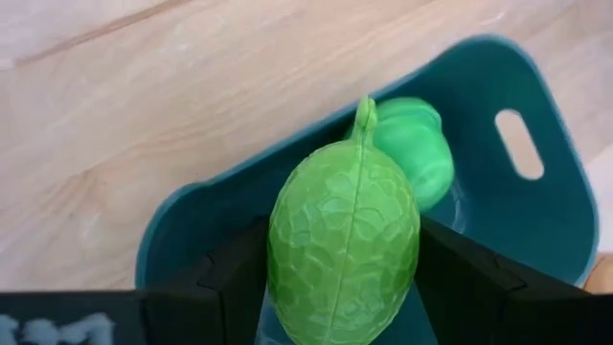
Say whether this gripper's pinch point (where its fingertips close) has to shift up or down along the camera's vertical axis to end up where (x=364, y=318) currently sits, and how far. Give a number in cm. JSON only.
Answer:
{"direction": "down", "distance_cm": 1.9}

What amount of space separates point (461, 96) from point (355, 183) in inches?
3.78

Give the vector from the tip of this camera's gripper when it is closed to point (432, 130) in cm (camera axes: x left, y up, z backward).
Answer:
(-3.8, 3.5, -1.2)

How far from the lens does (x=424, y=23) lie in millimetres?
171

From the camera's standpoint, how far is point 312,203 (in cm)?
7.9

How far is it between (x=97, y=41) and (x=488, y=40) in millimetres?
159

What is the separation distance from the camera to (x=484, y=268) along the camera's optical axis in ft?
0.217

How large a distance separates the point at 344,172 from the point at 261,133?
7.3 cm

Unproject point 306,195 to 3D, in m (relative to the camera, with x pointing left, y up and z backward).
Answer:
(0.000, -0.006, -0.080)

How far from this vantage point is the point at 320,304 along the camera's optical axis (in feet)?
0.256

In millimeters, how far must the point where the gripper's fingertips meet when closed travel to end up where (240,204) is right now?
50

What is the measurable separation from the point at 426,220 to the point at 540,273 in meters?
0.035

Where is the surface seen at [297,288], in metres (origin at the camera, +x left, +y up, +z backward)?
(0.003, -0.029, -0.079)

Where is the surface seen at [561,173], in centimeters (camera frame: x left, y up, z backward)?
(-10.8, 0.0, -13.1)

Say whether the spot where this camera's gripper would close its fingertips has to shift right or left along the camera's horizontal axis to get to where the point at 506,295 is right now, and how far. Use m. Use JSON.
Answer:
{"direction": "right", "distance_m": 0.027}

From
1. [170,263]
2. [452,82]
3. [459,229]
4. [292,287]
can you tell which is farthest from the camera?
[459,229]

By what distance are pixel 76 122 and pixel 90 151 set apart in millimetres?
13

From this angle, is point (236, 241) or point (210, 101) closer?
point (236, 241)

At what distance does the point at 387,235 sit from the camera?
0.078 meters

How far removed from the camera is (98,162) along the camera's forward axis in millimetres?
127

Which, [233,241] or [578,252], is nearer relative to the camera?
[233,241]

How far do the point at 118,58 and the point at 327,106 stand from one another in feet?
0.307

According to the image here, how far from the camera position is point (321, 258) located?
77 millimetres

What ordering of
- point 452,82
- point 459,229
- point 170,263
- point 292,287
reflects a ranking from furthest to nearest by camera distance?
point 459,229, point 452,82, point 170,263, point 292,287

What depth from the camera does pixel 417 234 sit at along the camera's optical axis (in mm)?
89

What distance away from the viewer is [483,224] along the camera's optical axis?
0.162 meters

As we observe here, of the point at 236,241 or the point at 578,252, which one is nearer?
the point at 236,241
